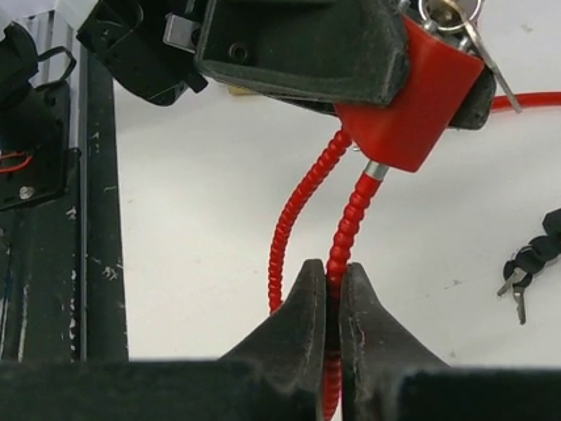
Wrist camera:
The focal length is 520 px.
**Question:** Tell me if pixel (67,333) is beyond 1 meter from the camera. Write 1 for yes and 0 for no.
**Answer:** 0

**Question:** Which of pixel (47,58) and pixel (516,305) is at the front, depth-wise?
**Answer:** pixel (516,305)

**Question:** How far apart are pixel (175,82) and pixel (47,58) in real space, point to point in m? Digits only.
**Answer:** 0.487

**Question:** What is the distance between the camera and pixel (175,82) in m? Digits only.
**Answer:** 0.287

